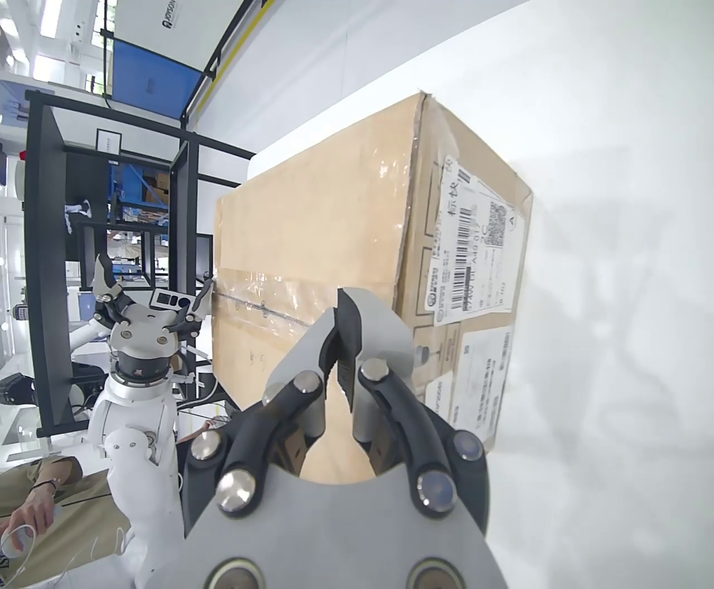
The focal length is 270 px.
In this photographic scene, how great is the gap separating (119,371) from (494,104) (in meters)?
0.513

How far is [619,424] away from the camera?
17.7cm

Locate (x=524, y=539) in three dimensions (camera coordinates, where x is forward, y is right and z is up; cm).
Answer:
(22.2, 15.6, -21.9)

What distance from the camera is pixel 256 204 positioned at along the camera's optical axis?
25.2cm

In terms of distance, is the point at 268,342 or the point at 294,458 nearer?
the point at 294,458

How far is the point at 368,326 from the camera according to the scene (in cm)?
8.6

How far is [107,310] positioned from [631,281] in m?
0.504

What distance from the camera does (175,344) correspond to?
1.123ft

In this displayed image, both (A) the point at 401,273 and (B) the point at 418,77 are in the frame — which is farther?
(B) the point at 418,77

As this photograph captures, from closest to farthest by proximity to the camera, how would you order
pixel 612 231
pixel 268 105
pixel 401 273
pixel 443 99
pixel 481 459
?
pixel 481 459 < pixel 401 273 < pixel 612 231 < pixel 443 99 < pixel 268 105

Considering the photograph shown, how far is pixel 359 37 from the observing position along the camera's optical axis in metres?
1.188

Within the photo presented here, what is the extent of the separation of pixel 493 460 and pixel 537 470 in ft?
0.125

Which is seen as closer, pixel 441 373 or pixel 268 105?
pixel 441 373

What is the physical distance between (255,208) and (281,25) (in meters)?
2.331

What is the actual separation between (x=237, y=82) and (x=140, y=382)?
115.36 inches

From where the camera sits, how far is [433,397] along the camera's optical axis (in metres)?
0.159

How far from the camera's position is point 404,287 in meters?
0.126

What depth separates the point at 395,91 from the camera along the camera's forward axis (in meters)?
0.317

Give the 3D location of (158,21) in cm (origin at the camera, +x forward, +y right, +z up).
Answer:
(203.8, -164.0, 235.3)

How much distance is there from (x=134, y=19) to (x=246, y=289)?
3422 mm

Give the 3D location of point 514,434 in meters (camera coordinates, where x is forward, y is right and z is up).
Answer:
(0.232, 0.146, -0.126)

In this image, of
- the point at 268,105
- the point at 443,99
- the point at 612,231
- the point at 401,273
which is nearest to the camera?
the point at 401,273

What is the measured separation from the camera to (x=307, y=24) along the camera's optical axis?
149.8 cm
